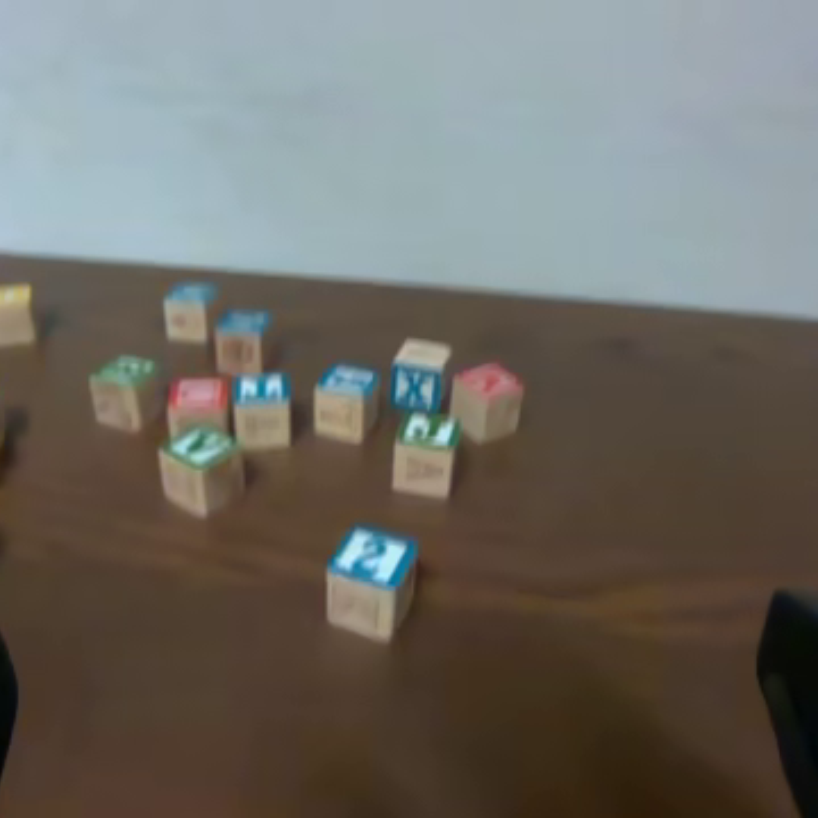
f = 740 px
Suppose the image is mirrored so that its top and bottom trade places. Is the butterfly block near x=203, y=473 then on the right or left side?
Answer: left
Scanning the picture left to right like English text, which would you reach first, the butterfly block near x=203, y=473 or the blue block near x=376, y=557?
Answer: the butterfly block
